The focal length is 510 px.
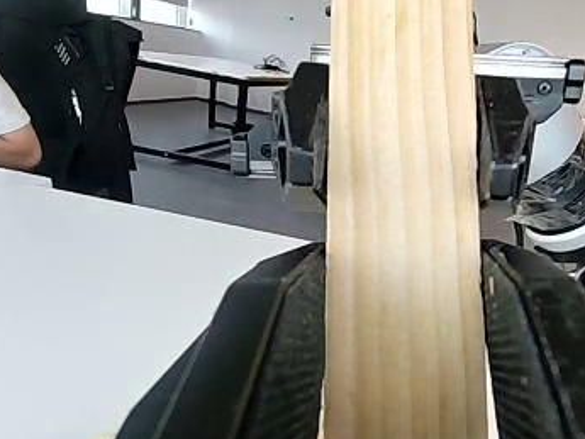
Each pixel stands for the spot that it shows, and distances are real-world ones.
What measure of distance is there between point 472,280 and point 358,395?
2.9 cm

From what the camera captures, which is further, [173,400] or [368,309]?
[368,309]

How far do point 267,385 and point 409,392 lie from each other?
0.035m

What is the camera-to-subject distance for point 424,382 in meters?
0.086

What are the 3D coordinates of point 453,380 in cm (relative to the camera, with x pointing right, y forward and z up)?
(2.8, 8.6, -2.8)

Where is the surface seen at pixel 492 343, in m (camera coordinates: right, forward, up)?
(0.034, 0.082, -0.021)

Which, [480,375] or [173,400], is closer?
[173,400]

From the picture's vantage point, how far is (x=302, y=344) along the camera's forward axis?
8.0cm

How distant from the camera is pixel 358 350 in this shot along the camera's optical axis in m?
0.091

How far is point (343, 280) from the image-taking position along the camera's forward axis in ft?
0.311

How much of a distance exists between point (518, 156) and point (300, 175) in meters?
0.051

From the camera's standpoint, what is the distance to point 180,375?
0.213 feet

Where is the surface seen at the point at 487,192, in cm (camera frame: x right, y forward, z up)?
(4.3, 10.8, 0.6)

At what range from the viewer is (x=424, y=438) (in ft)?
0.278

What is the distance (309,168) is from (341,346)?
4.7 cm

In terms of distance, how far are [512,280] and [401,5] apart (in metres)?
0.065

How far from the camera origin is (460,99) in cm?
9.7

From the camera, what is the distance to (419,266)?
0.298ft

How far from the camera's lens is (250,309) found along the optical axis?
2.92 inches

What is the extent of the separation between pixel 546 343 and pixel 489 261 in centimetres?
2.9
